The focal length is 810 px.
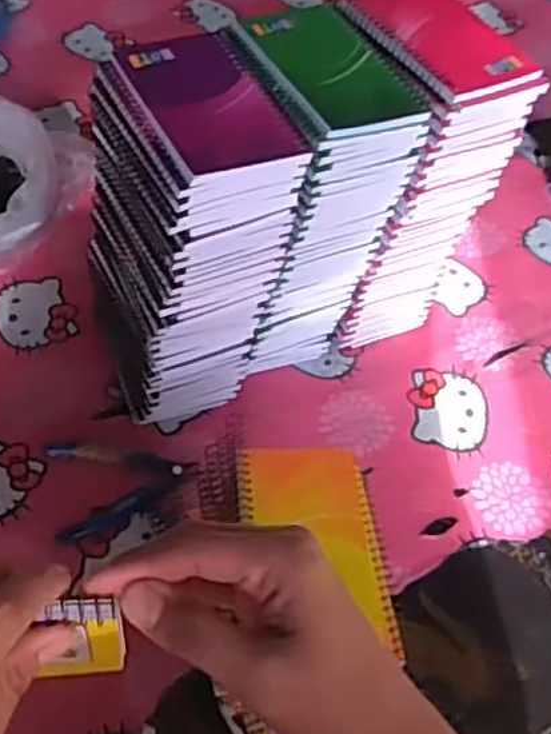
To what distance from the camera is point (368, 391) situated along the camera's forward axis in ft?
2.458

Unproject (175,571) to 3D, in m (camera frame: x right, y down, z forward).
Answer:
(-0.039, 0.079, 0.316)

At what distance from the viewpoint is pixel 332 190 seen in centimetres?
54.3

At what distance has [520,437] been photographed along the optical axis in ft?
2.460

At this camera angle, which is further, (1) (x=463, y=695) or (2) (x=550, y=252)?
(2) (x=550, y=252)

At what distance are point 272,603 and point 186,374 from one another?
34.7cm

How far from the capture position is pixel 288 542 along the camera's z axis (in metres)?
0.320

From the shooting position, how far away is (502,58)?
575 millimetres

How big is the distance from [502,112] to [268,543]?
39.5 centimetres

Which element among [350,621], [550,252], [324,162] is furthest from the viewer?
[550,252]

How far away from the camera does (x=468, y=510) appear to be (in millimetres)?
698

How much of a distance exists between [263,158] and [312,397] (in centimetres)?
29.7

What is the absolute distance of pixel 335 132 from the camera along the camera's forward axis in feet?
1.639

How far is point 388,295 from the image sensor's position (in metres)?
0.730

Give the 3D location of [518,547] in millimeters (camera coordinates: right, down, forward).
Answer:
(192, 143, 685)

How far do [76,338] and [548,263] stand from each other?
0.509 metres

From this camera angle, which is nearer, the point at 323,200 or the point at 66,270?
the point at 323,200

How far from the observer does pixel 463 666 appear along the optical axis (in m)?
0.620

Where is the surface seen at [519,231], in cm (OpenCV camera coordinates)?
(26.5, -15.0, 91.3)

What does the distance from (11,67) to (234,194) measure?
1.990 feet

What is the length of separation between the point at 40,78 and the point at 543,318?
24.85 inches

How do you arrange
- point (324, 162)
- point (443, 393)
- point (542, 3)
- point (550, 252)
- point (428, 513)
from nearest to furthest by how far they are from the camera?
point (324, 162) → point (428, 513) → point (443, 393) → point (550, 252) → point (542, 3)

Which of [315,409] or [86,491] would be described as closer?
[86,491]
